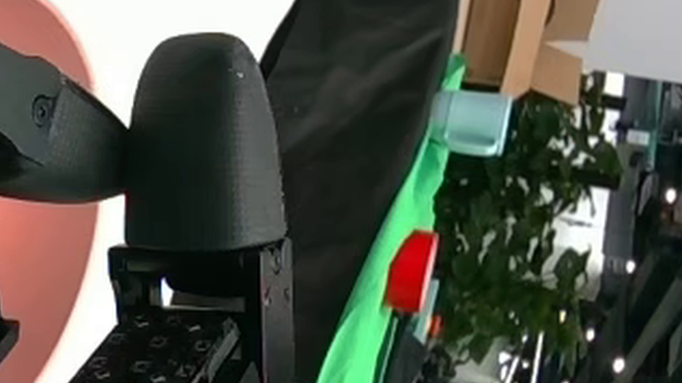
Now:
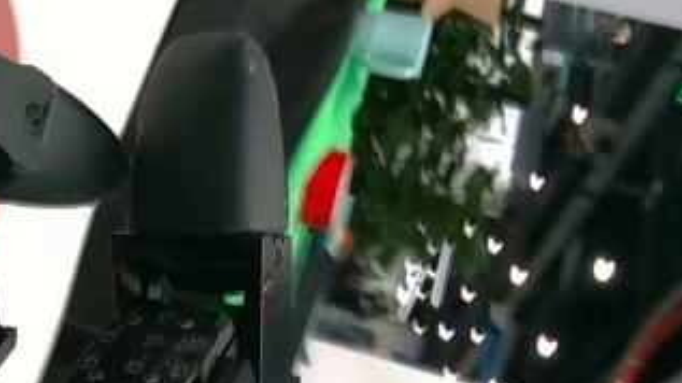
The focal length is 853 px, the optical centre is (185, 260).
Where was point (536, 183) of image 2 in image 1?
[631, 266]
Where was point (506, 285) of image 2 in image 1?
[609, 375]
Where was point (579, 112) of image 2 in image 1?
[672, 191]
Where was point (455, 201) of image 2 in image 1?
[545, 286]
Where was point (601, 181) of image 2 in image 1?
out of view
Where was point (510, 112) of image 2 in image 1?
[598, 194]
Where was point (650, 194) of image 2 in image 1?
out of view
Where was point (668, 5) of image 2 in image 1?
out of view
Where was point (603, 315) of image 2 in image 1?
out of view
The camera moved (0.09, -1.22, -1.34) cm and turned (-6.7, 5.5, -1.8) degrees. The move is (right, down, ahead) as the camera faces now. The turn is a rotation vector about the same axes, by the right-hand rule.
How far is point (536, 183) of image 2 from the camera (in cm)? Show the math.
Match in image 1: (631, 266)
Lens distortion: small
With the camera's turn undone = (631, 266) rotated by (6.7, -5.5, 1.8) degrees = (534, 180)
Disparity in y = 180 - 183 = -3 px, too small to triangulate
Depth ≈ 537.4 cm
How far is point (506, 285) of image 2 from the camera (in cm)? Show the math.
Match in image 1: (609, 375)
Lens distortion: small
With the camera's turn undone = (609, 375) rotated by (6.7, -5.5, 1.8) degrees = (506, 283)
Disparity in y = 283 - 285 = -2 px, too small to triangulate
Depth ≈ 549.3 cm
